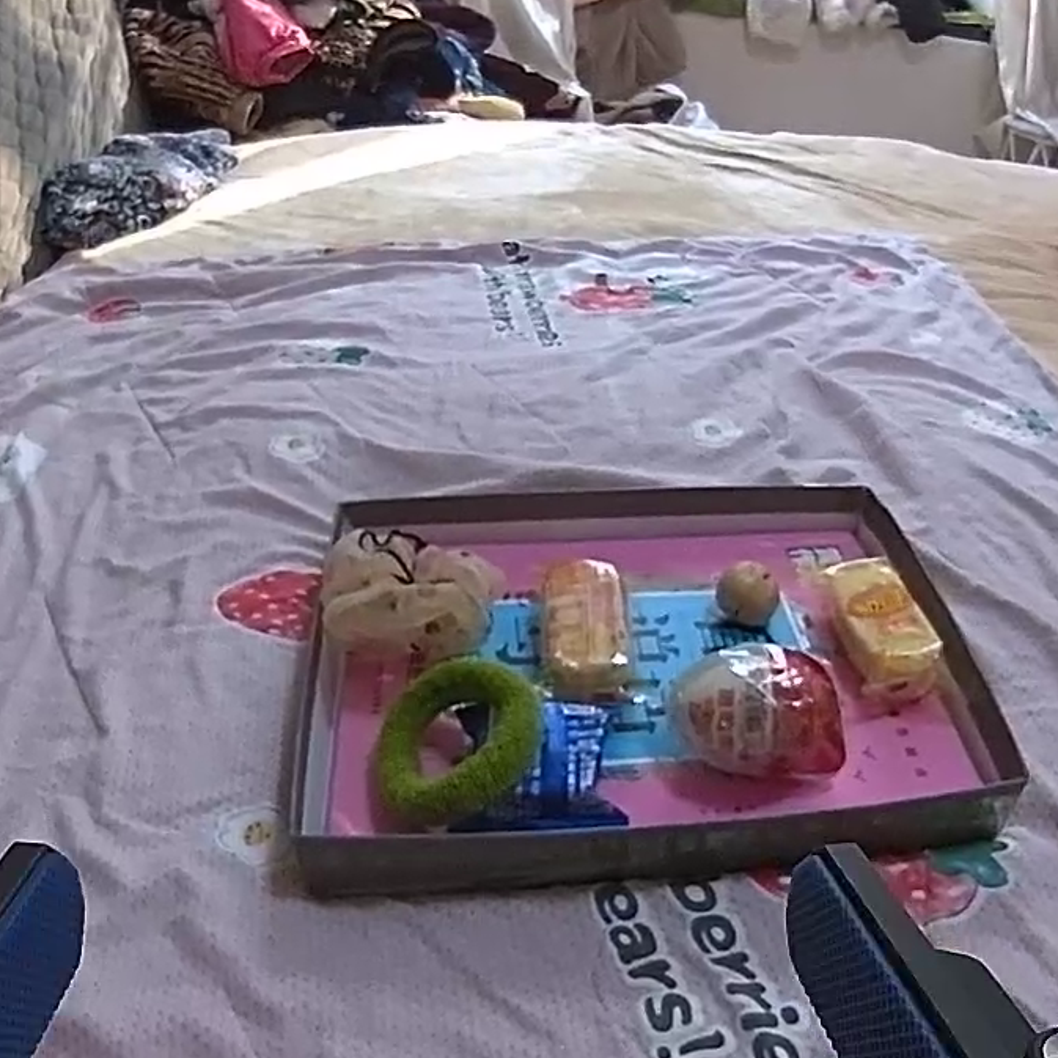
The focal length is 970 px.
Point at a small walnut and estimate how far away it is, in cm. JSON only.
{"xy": [747, 593], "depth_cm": 46.4}
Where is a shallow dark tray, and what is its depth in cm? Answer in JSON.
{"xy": [657, 865], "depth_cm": 36.3}
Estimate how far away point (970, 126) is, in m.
2.494
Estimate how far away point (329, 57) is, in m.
1.678
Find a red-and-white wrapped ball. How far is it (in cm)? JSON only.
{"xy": [764, 712], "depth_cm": 37.1}
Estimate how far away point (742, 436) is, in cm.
61.2
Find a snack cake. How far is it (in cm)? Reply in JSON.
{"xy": [584, 618], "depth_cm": 44.6}
